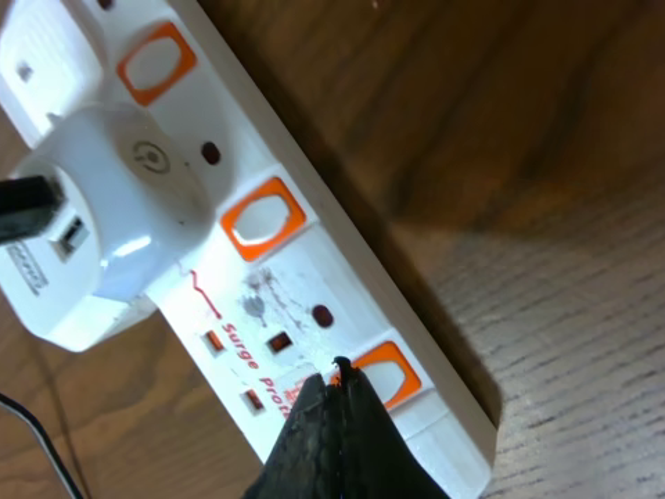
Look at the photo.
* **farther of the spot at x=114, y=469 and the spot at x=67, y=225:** the spot at x=114, y=469
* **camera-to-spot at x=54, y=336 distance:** 4.9 in
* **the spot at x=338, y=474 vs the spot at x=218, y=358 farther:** the spot at x=218, y=358
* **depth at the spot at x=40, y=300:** 4.8 in
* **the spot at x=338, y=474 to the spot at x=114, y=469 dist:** 8.9 in
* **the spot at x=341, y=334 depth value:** 5.1 in
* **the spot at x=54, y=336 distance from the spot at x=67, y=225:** 1.4 in
